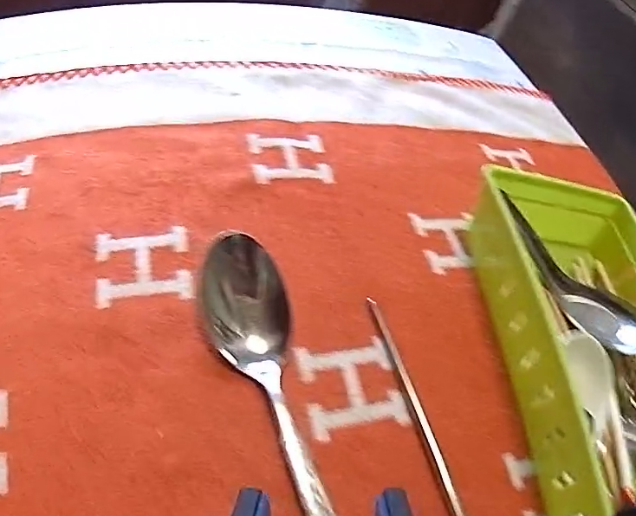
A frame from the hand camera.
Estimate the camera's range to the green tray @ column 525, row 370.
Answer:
24.1 centimetres
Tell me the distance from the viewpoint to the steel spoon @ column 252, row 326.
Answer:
22.3 centimetres
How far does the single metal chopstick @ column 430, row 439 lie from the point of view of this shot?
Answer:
22.0 centimetres
